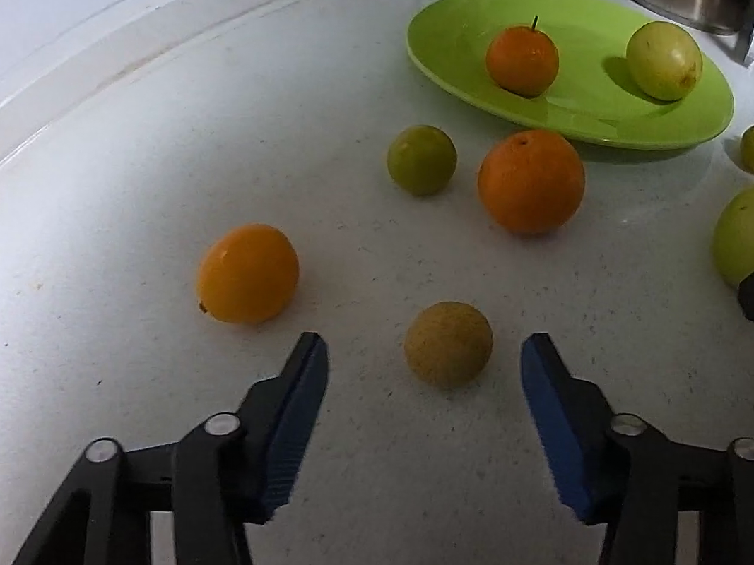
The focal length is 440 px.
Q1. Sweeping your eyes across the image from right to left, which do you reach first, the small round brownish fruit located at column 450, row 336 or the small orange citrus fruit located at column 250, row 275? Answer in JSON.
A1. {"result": "the small round brownish fruit"}

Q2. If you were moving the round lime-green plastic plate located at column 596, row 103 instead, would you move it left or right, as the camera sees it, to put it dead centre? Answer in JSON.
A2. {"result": "left"}

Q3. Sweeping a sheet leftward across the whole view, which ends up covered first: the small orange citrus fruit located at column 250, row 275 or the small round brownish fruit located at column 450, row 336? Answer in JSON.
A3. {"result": "the small round brownish fruit"}

